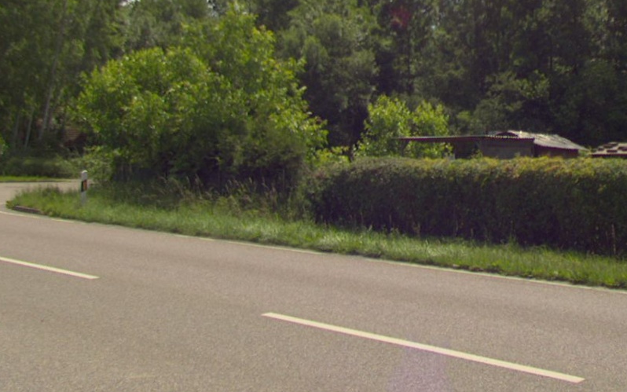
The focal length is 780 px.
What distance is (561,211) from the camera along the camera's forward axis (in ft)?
41.2

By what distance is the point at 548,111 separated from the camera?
151 feet

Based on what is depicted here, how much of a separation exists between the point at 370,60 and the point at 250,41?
32.9 m

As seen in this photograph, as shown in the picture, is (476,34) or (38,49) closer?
(38,49)

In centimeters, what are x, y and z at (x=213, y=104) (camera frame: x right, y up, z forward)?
(-259, 233, 2058)

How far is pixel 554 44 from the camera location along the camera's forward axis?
47670 millimetres

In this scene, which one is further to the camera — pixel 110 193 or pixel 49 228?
pixel 110 193

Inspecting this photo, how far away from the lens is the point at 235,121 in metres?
20.0

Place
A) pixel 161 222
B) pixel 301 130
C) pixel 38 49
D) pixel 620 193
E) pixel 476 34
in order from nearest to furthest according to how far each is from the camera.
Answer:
pixel 620 193 < pixel 161 222 < pixel 301 130 < pixel 38 49 < pixel 476 34

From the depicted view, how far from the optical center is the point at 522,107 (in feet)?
151

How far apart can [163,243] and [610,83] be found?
127ft

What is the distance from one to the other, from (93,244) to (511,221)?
6971 mm

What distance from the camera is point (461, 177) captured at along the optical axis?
14.2 m

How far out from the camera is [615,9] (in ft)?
153

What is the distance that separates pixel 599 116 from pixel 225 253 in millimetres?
39806

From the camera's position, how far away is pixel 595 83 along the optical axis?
4604 cm

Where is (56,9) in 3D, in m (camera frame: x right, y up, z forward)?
(-14.89, 10.60, 46.09)

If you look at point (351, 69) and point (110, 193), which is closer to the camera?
point (110, 193)

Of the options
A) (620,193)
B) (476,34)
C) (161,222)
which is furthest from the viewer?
(476,34)

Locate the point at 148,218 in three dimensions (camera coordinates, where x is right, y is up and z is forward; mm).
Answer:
(-3241, -420, 16006)

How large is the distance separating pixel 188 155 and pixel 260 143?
8.24ft

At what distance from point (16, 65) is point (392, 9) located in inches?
1209

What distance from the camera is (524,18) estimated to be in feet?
167
